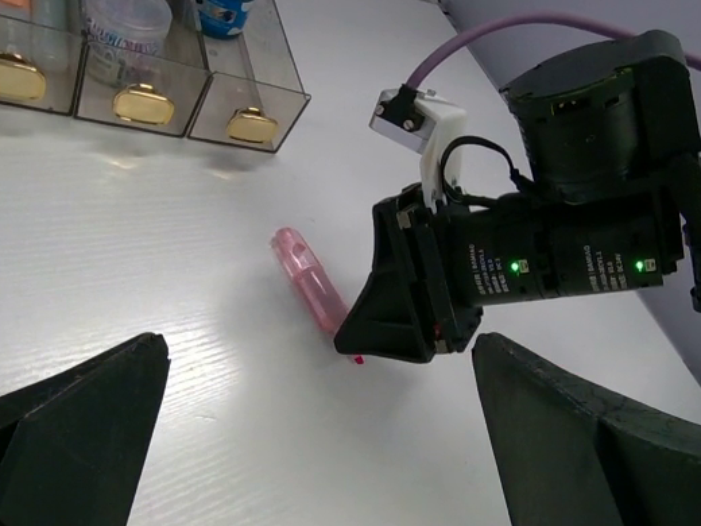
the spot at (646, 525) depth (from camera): 6.7 centimetres.
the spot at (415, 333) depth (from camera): 30.7 centimetres.
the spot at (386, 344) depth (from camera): 32.9 centimetres.
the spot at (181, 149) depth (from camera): 39.6 centimetres.
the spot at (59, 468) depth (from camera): 9.2 centimetres.
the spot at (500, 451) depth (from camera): 12.7 centimetres.
